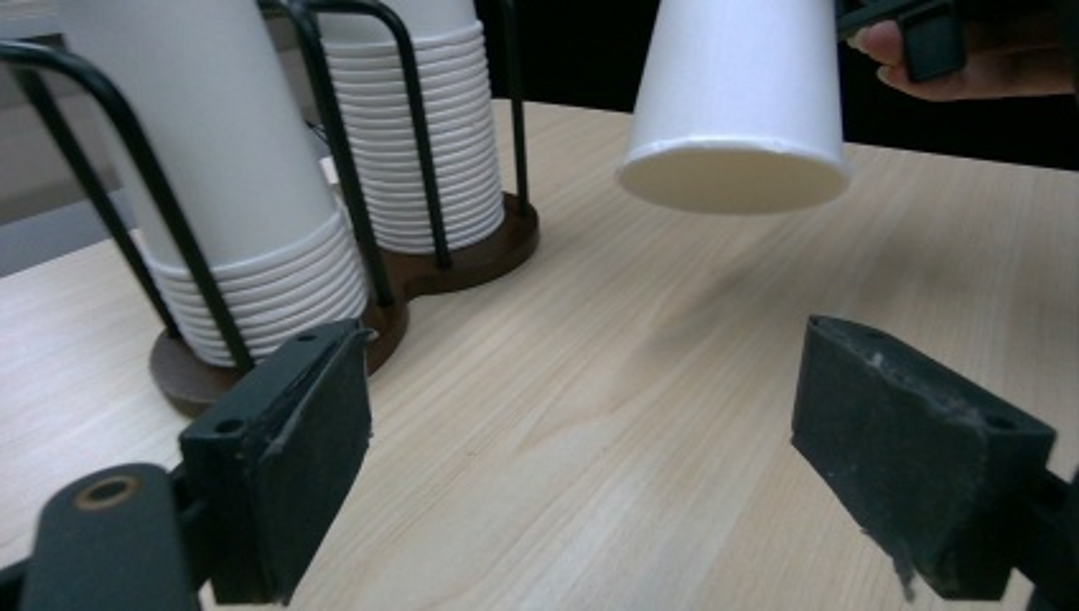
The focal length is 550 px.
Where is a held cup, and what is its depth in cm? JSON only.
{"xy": [739, 103], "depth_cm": 16.4}
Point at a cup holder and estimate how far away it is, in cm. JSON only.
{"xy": [446, 260], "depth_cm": 26.7}
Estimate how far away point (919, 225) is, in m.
0.30
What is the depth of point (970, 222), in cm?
29.6
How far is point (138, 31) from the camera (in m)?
0.16
